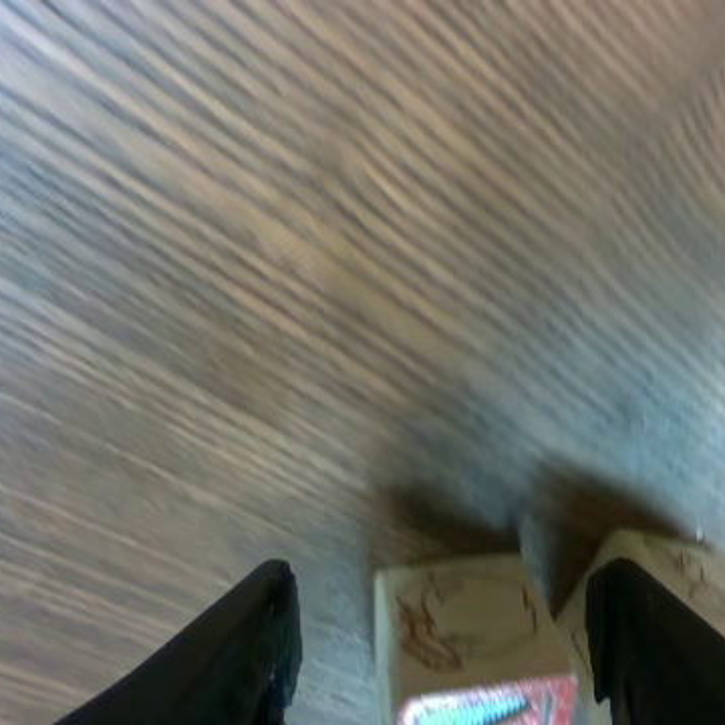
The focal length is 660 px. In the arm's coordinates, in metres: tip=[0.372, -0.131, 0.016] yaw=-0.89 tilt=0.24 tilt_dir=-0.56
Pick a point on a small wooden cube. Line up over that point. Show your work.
Small wooden cube: pixel (474, 653)
Spot straight below the gripper: (415, 490)
Gap right in the picture ≈ 0.006 m
Gap up in the picture ≈ -0.019 m
Picture right, in the arm's axes = (cos(yaw), sin(yaw)) = (cos(-0.89), sin(-0.89)) = (0.629, -0.777)
Picture up, in the arm's axes = (-sin(yaw), cos(yaw)) = (0.777, 0.629)
Move = gap right × picture right + gap up × picture up = 0.006 × (0.629, -0.777) + (-0.019) × (0.777, 0.629) = (-0.011, -0.017) m
Goal = tip + move = (0.372, -0.131) + (-0.011, -0.017) = (0.361, -0.148) m
Distance to move = √((-0.011)² + (-0.017)²) = 0.02025 m
Lined up before moving (within 0.02 m)? 0.02025 ≥ 0.02, so no
